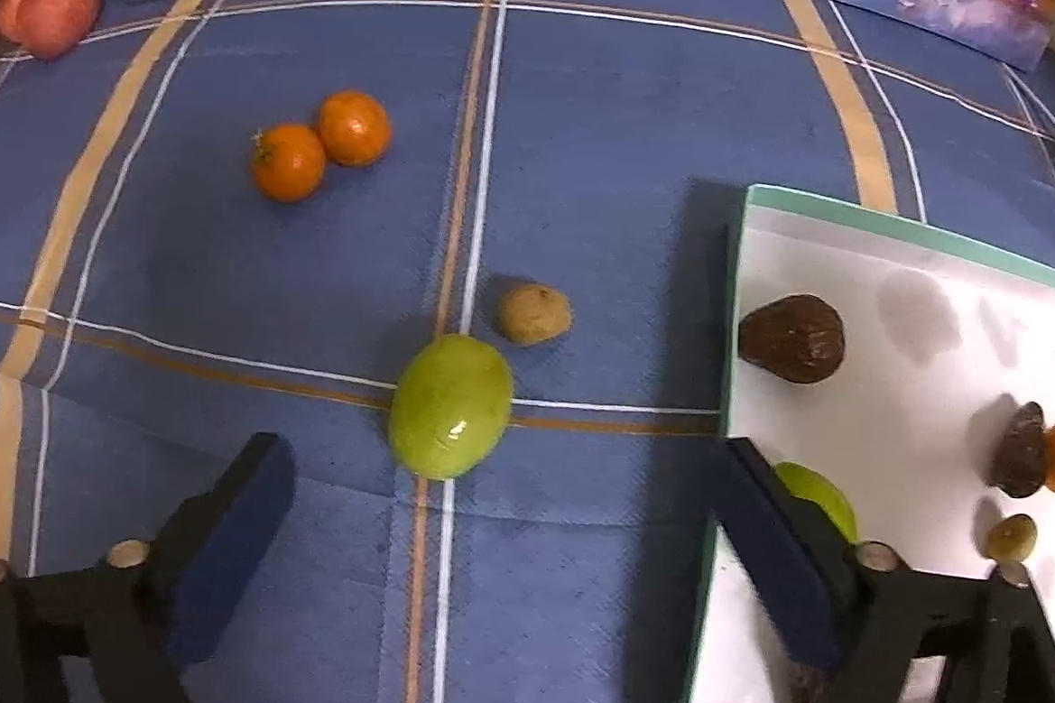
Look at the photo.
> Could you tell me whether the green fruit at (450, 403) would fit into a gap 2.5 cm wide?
No
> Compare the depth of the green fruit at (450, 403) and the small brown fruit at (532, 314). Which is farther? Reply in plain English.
Depth comparison of the green fruit at (450, 403) and the small brown fruit at (532, 314): the farther is the small brown fruit.
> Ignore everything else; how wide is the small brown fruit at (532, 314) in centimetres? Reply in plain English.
The estimated width of the small brown fruit at (532, 314) is 2.9 cm.
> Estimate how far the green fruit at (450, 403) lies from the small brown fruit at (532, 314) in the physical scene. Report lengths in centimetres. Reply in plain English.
The vector from the small brown fruit at (532, 314) to the green fruit at (450, 403) has a length of 4.7 cm.
